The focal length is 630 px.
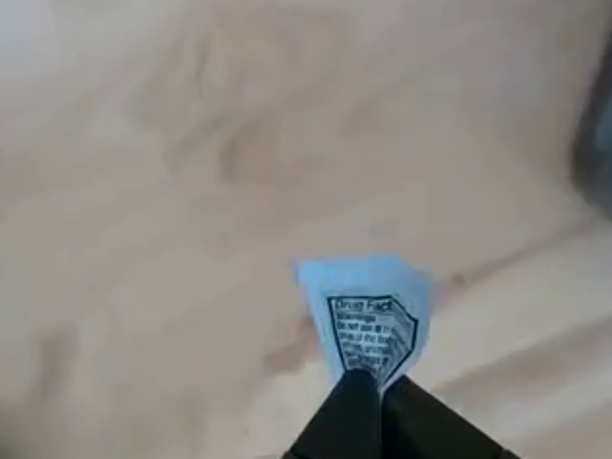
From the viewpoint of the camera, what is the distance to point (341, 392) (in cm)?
9.4

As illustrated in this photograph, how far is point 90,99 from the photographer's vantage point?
20.9 centimetres

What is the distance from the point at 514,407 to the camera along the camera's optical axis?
268 millimetres

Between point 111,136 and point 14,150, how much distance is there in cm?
3.2

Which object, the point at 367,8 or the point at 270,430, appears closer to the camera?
the point at 367,8

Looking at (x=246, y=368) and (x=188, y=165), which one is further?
(x=246, y=368)

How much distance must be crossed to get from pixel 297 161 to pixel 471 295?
88 mm

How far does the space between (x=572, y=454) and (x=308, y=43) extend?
0.217 metres

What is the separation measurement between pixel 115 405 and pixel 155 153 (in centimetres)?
10.4

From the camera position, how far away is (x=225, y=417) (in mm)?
254

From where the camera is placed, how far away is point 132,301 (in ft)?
0.764

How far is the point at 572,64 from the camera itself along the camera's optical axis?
0.722 ft

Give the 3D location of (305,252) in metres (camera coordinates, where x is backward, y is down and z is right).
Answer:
(-0.233, 0.009, 0.000)

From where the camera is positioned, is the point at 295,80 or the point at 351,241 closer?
the point at 295,80

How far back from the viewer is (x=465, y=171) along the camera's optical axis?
229 mm

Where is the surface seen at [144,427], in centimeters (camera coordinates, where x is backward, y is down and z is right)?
(-25.2, 8.1, -6.6)

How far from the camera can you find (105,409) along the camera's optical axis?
24.7cm

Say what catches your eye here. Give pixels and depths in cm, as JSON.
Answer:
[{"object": "small packet", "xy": [376, 332], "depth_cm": 10.6}]
